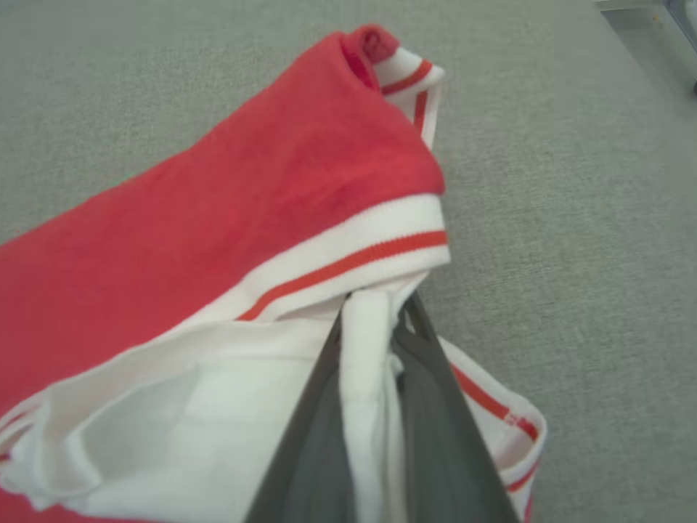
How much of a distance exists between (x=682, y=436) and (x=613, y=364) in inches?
1.42

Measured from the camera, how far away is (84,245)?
0.171m

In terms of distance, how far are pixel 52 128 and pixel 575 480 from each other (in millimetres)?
310

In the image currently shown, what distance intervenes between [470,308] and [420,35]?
0.553 ft

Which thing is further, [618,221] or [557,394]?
[618,221]

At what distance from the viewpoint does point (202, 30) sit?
0.231m

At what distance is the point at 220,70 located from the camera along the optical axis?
212 mm

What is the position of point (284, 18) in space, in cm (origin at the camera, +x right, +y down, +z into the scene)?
(-4.1, -15.6, 22.8)

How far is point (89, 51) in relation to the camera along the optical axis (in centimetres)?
23.5

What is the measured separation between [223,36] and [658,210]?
0.865 ft

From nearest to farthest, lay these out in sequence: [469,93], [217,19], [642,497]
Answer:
[642,497], [469,93], [217,19]

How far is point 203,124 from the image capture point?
0.643ft

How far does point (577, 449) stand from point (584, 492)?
0.048 feet

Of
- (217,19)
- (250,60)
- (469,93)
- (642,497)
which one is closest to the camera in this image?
(642,497)

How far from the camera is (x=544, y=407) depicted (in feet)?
0.437

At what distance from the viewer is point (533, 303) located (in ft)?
0.480

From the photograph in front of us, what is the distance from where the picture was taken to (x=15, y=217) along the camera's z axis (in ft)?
0.605

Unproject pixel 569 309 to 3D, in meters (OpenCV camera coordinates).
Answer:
(0.093, 0.020, 0.145)

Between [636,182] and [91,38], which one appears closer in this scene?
[636,182]

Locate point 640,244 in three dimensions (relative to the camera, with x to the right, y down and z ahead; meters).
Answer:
(0.132, -0.008, 0.153)

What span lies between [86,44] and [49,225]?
0.477ft

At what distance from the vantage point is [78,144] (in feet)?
0.655

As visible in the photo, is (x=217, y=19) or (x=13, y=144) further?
(x=217, y=19)
